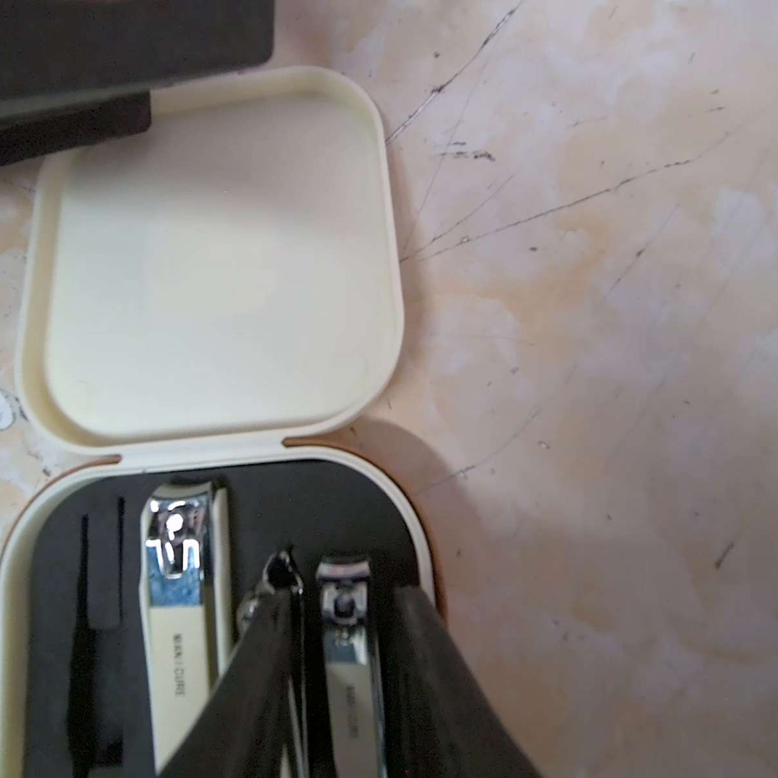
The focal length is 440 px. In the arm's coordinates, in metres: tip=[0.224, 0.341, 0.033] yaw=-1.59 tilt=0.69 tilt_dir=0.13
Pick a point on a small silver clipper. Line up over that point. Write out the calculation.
Small silver clipper: at (349, 673)
Spot straight below the gripper: (340, 625)
Offset right in the picture: about 0.002 m
Offset up in the picture: about -0.010 m
Picture right, in the arm's axes = (cos(yaw), sin(yaw)) = (cos(-1.59), sin(-1.59)) = (-0.019, -1.000)
Picture up, in the arm's axes = (-sin(yaw), cos(yaw)) = (1.000, -0.019)
Move = offset right * picture right + offset up * picture up = 0.002 * (-0.019, -1.000) + (-0.010) * (1.000, -0.019) = (-0.010, -0.002) m
Goal = tip + move = (0.224, 0.341) + (-0.010, -0.002) = (0.214, 0.339) m
Distance to move = sqrt((-0.010)^2 + (-0.002)^2) = 0.010 m
Already lined up (within 0.02 m)? 0.010 < 0.02, so yes
